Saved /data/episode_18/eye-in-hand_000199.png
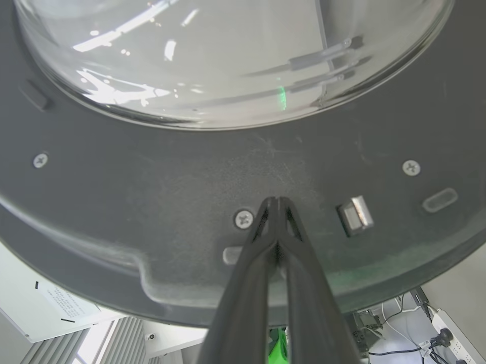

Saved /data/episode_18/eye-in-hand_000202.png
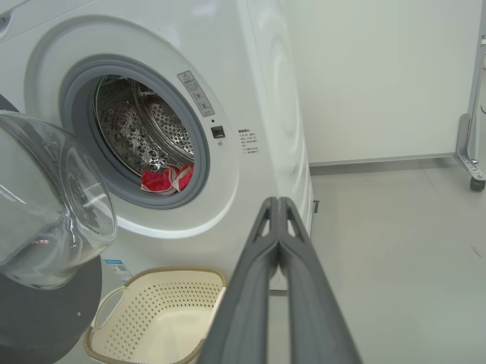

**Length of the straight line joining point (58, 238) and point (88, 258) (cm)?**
5.3 centimetres.

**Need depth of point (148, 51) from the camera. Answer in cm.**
37.9 centimetres.

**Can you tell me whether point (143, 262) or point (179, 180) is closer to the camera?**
Point (179, 180).

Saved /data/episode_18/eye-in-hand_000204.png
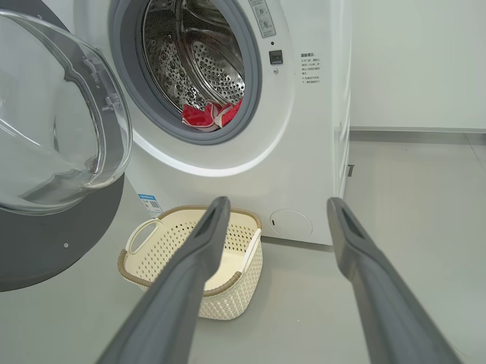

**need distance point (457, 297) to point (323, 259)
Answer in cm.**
24.9 centimetres.

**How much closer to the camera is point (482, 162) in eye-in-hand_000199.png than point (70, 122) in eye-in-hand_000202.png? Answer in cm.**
38.8 centimetres.

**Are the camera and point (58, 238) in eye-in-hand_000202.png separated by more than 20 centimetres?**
Yes.

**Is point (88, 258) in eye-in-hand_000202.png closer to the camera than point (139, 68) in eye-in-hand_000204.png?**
Yes.

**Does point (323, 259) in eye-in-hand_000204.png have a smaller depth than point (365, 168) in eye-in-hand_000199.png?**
No.

